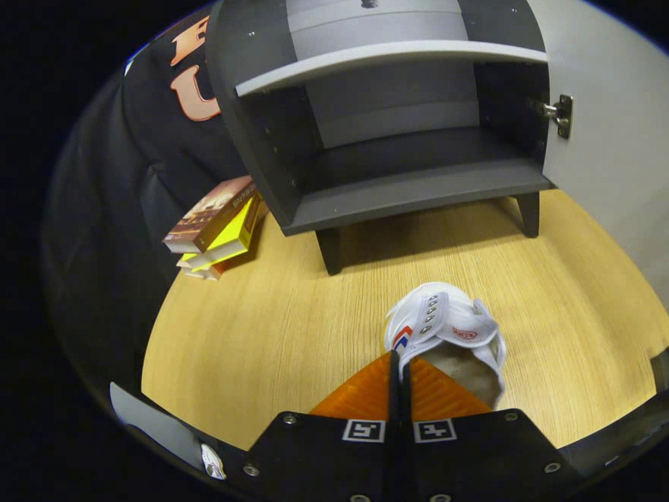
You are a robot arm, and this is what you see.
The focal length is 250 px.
Q: how far between the metal hinge @ (558, 113) and the dark grey shoe cabinet @ (395, 187)
Tell me briefly.
A: Around 23 centimeters, point to point.
Q: The dark grey shoe cabinet @ (395, 187) and the metal hinge @ (558, 113): which one is nearer to the camera? Tell me briefly.
A: The metal hinge sits closer.
Q: As seen in the photo, which lies farther from the camera: the wooden floor @ (273, 327) or point (295, 78)? Tell me briefly.
A: The wooden floor @ (273, 327) sits farther back.
Q: how far away is point (326, 316) from the camera in this shot
Tell me briefly.
A: Roughly 34 centimeters.
Q: Give me the range from the camera to point (377, 272). Tell me briefly.
A: 37 centimeters.
Q: For my depth test, please say which of point (427, 429) and point (493, 111) is the farther object. Tell me briefly.
A: Point (493, 111), I'd say.
Q: How far off is point (574, 135) from whoever took this picture? Tell me briefly.
A: I'd estimate 13 centimeters.
Q: Compute the depth of point (256, 99) in camera coordinates. Tell me briefly.
A: It's 23 centimeters away.
